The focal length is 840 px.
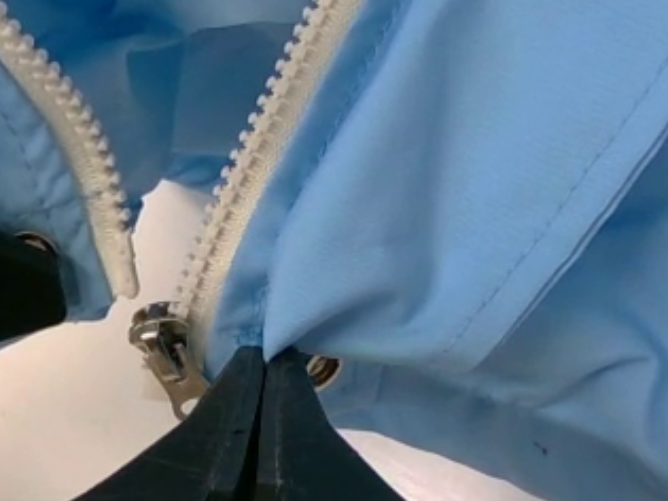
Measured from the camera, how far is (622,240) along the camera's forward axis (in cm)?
17.9

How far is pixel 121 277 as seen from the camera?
156 millimetres

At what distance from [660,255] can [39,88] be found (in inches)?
5.01

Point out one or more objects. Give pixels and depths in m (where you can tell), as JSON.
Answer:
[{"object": "metal snap", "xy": [321, 372]}, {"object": "metal zipper slider", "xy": [162, 336], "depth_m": 0.152}]

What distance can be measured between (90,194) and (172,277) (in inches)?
5.69

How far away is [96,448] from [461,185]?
20.8 cm

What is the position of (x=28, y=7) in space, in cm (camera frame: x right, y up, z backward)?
(-5.5, 4.4, -14.8)

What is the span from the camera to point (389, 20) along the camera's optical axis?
0.468 ft

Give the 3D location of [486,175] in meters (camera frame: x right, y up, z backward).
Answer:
(0.026, 0.013, -0.146)

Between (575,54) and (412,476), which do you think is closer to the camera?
(575,54)

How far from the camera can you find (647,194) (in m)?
0.176

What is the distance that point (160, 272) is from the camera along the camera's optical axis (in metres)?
0.291

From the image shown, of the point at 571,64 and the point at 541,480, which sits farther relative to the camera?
the point at 541,480

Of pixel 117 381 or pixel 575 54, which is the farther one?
pixel 117 381

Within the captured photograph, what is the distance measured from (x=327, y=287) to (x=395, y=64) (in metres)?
0.039

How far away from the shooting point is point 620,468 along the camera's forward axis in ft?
0.634

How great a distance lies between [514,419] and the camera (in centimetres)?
19.9

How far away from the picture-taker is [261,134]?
14.1cm
